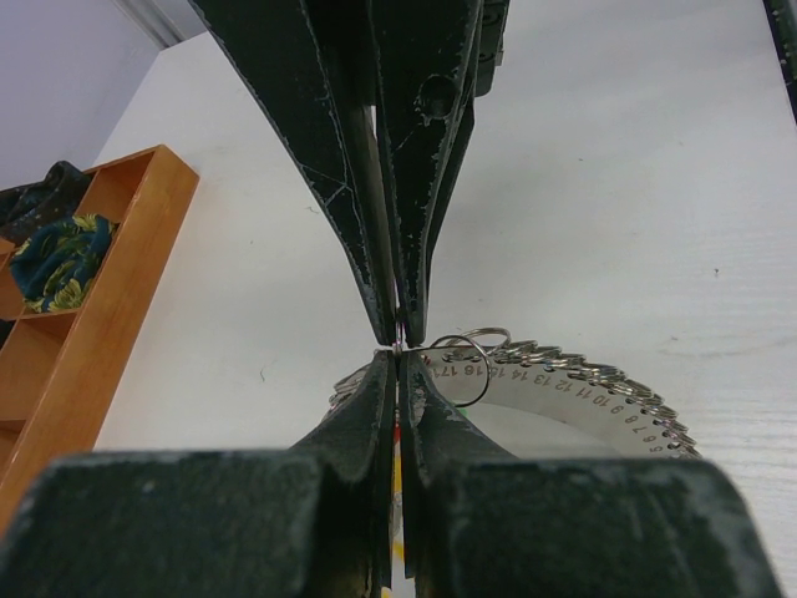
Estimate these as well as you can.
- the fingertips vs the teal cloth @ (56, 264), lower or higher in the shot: lower
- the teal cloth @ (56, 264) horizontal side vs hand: left
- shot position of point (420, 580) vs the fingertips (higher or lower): lower
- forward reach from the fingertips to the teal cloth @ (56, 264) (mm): 207
